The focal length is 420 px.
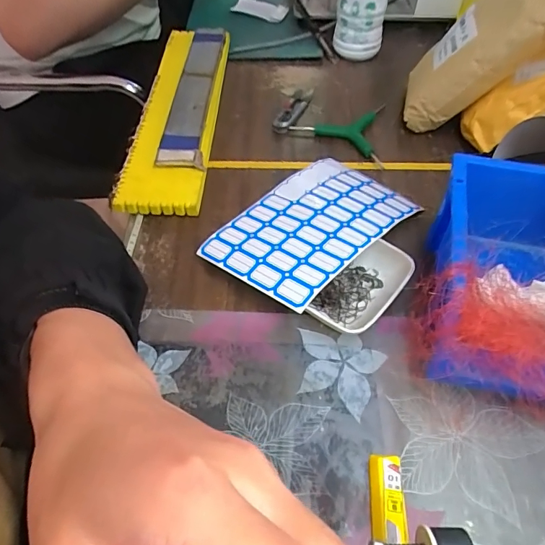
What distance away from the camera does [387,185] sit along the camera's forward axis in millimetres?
454

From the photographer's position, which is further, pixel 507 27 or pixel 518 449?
pixel 507 27

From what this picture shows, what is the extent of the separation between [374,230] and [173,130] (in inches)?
9.63

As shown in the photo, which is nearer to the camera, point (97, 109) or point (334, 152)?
point (334, 152)

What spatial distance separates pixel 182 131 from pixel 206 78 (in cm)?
10.4

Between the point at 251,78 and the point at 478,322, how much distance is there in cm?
47.7

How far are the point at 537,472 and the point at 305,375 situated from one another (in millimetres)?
165

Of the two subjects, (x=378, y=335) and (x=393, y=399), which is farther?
(x=378, y=335)

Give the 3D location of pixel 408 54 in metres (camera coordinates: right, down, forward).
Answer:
(0.203, -0.321, 0.656)

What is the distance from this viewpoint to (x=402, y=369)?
0.311 meters

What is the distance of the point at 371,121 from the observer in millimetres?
525

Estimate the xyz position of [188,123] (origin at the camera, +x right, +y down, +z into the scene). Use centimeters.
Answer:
(-9.1, -16.0, 47.9)

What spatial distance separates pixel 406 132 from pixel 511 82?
11.4 centimetres

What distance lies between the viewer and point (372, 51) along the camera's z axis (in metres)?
0.618

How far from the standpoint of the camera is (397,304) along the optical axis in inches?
13.83

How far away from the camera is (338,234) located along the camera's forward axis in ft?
1.193

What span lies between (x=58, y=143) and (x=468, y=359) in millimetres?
886

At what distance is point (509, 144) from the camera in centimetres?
43.7

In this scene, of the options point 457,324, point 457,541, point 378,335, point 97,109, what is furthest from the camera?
point 97,109

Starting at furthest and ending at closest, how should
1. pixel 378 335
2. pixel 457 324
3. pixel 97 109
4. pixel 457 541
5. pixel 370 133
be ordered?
pixel 97 109, pixel 370 133, pixel 378 335, pixel 457 324, pixel 457 541

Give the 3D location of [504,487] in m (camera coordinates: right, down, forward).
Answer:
(0.150, 0.139, 0.258)

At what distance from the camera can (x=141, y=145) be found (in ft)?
1.543

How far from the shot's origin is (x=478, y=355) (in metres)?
0.248
